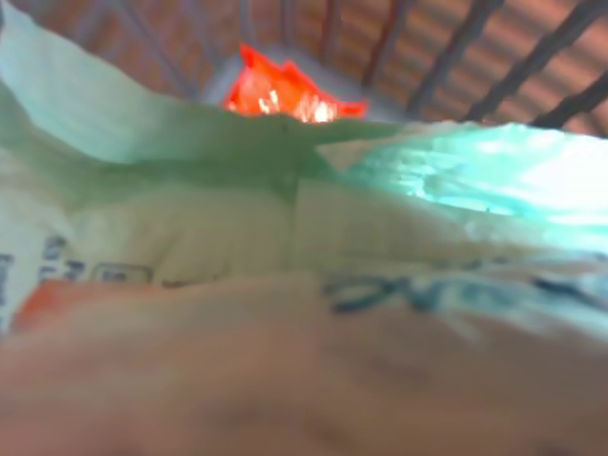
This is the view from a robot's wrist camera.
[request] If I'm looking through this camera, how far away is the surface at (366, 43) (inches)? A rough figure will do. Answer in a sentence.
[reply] From the viewpoint of this photo, the surface at (366, 43) is 10 in away.
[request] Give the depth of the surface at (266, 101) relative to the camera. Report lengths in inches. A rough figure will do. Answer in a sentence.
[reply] The distance from the camera to the surface at (266, 101) is 11 in.
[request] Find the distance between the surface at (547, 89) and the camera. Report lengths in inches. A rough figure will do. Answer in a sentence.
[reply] The distance between the lens and the surface at (547, 89) is 8 in.
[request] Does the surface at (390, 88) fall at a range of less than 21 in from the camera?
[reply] Yes.
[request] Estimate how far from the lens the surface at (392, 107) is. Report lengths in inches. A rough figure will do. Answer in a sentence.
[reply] Along the camera's viewing axis, the surface at (392, 107) is 11 in out.
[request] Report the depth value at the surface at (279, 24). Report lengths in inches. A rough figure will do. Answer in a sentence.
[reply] The surface at (279, 24) appears at a camera distance of 10 in.
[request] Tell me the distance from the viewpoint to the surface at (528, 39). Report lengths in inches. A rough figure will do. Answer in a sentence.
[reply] In camera coordinates, the surface at (528, 39) has a depth of 7 in.
